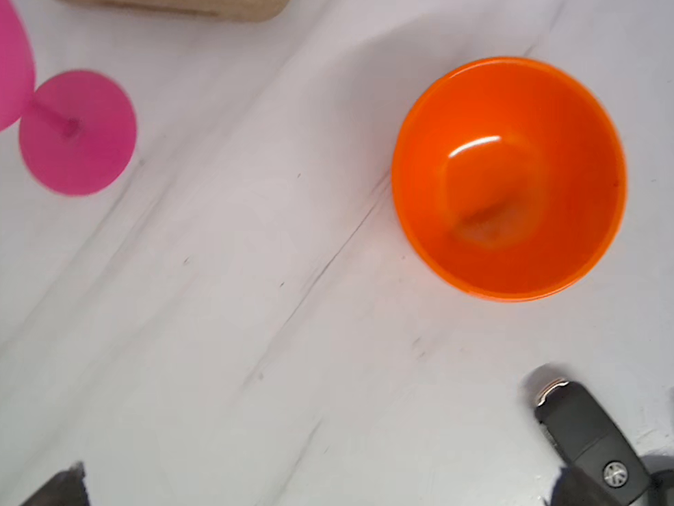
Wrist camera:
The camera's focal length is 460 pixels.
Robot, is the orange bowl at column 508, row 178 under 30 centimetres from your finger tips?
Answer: yes
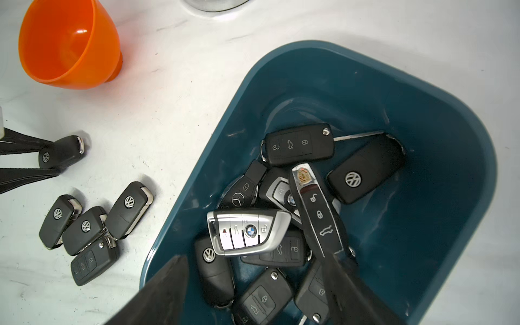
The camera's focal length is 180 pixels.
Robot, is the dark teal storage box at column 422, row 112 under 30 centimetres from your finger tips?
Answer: yes
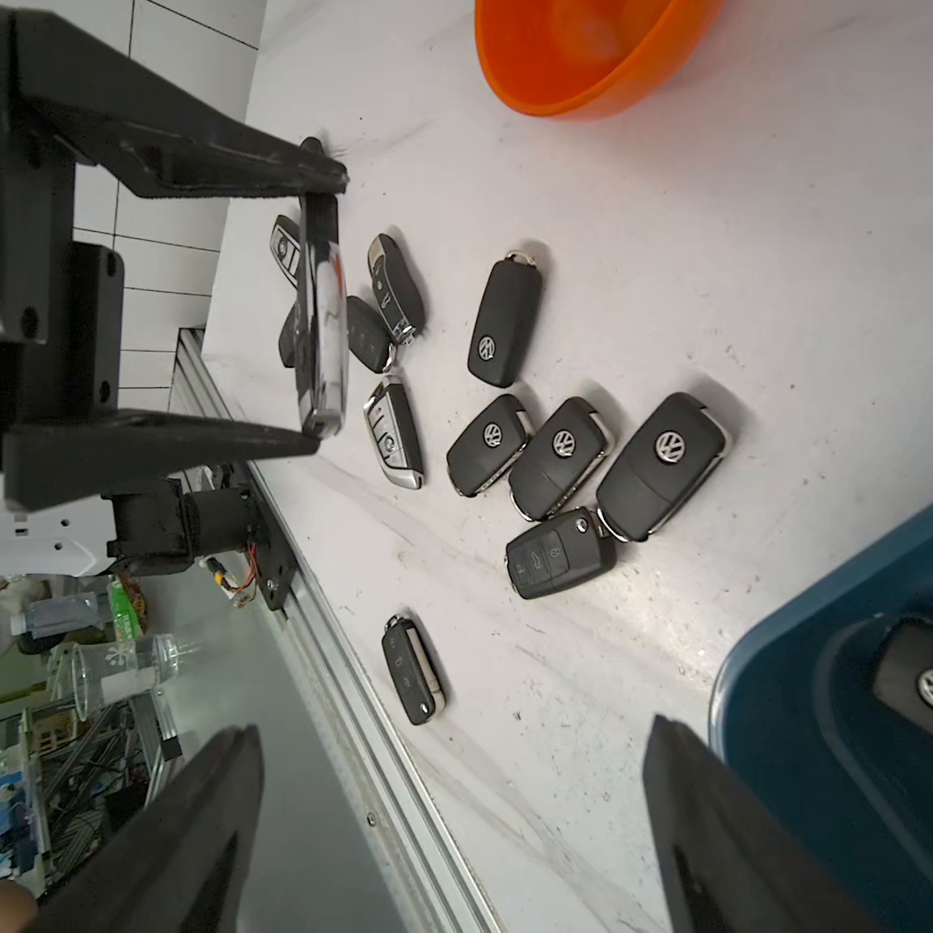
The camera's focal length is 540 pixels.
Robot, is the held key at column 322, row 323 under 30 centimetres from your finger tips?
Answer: yes
